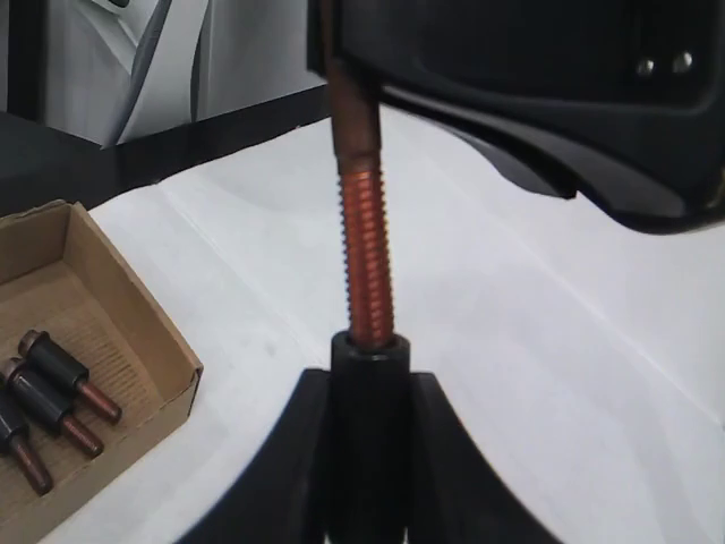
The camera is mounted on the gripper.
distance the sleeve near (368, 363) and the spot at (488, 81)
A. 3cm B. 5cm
B

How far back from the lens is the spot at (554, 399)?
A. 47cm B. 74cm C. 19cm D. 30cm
A

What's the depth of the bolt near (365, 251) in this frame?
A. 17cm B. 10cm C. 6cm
B

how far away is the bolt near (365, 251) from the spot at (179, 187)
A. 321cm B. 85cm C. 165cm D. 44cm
D

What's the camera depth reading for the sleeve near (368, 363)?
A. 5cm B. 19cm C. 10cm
C

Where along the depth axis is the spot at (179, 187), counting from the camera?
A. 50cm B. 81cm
A

